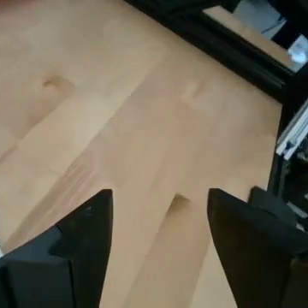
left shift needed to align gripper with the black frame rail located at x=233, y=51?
nope

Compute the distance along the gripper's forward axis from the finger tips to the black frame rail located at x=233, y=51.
36 cm

